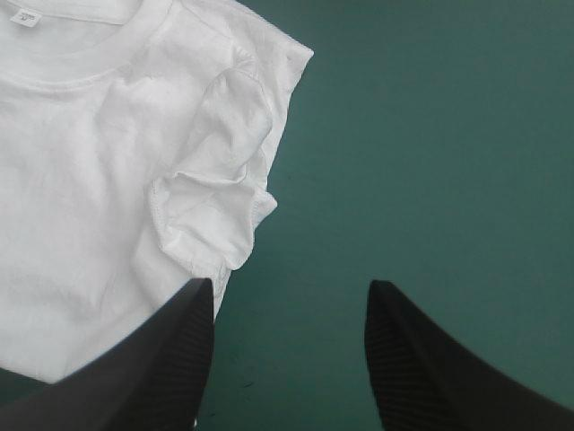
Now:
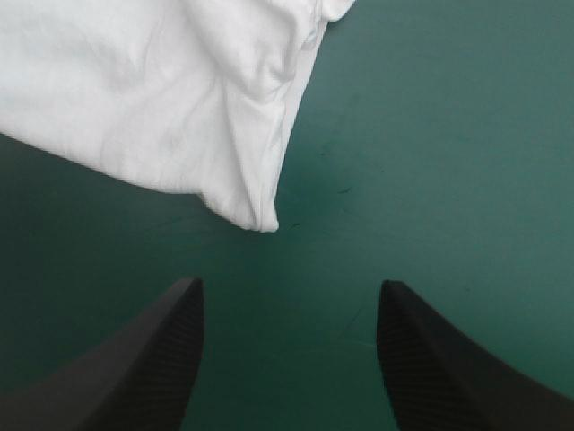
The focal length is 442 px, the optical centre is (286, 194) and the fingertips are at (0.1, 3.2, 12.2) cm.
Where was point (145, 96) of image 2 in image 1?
[100, 328]
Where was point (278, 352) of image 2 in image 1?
out of view
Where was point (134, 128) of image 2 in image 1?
[90, 354]
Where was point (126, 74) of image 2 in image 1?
[86, 312]
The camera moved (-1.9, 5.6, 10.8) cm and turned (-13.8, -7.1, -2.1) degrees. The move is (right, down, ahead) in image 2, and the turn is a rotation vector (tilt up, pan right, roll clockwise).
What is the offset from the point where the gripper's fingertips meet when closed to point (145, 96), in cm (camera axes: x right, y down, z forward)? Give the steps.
Same point in image 1: (100, 328)
Lens distortion: small
Corrected for the turn = (100, 328) rotated by (13.8, 7.1, 2.1) degrees = (165, 209)
Shift in y = 209 − 96 = 113 px
Pixels from centre = 209 − 194 = 15 px
Depth = (focal length × move down − pixels from centre × move ahead) / shift = (442 × 5.6 − 15 × 10.8) / 113 = (2475.2 − 162) / 113 = 2313.2 / 113 = 20.5 cm
Right of the camera = (x − centre x) × depth / focal length = (145 − 286) × 20.5 / 442 = -6.5 cm
Down from the camera = (y − centre y) × depth / focal length = (96 − 194) × 20.5 / 442 = -4.5 cm
From the fingertips = (right, down, depth) − fingertips = (-6.5, -4.5, 20.5) − (0.1, 3.2, 12.2) = (-6.6, -7.7, 8.3) cm
Between the fingers? no
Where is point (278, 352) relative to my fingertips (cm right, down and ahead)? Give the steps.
Same point in image 1: out of view, so can't triangulate
Depth by eye ≈ 23.7 cm
Right of the camera = (x − centre x) × depth / focal length = (278 − 286) × 23.7 / 442 = -0.4 cm
Down from the camera = (y − centre y) × depth / focal length = (352 − 194) × 23.7 / 442 = 8.5 cm
From the fingertips = (right, down, depth) − fingertips = (-0.4, 8.5, 23.7) − (0.1, 3.2, 12.2) = (-0.5, 5.3, 11.5) cm
Between the fingers? no
